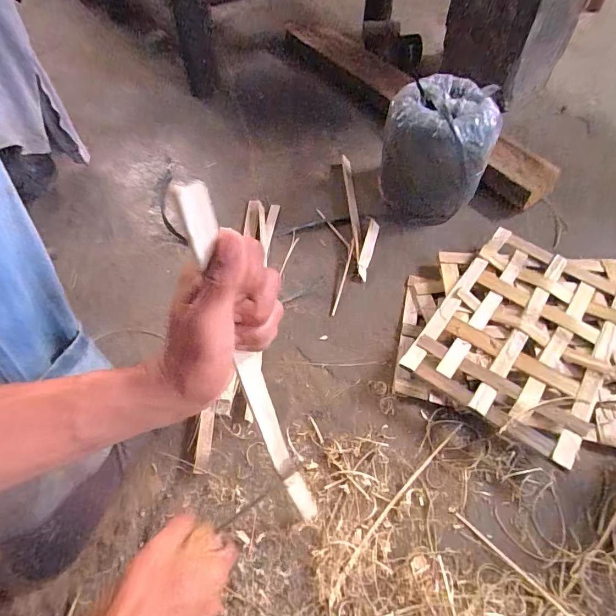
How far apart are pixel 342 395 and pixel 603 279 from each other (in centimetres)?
46.2

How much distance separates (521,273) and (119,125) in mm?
943

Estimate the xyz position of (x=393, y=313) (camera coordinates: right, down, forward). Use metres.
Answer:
(0.136, 0.009, 0.658)

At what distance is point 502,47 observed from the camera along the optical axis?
86.4cm

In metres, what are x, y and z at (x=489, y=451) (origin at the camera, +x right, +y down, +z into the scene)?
(0.233, 0.184, 0.530)

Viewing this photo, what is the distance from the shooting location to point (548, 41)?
0.90 m

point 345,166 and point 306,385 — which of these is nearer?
point 306,385

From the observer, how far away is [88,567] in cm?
46.8

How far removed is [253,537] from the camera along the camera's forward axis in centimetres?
48.2

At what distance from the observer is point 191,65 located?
1130mm

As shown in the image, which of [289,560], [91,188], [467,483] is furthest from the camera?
[91,188]

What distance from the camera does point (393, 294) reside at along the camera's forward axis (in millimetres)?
680

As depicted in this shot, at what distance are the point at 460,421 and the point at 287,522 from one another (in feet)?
0.84

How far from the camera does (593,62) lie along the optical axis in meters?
1.32

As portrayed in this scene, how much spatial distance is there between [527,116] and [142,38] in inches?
41.20

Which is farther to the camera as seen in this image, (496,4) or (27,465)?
(496,4)

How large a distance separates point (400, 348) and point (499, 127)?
40.0 centimetres

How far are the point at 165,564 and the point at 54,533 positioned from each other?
0.526 ft

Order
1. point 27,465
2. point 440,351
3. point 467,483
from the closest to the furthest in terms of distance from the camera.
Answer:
point 27,465 → point 467,483 → point 440,351

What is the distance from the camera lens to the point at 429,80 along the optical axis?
70.3 cm

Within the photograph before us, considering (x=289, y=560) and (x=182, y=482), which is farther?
(x=182, y=482)

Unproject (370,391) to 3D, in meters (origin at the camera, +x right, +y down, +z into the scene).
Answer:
(0.088, 0.118, 0.583)

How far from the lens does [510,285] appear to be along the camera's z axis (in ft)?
2.14
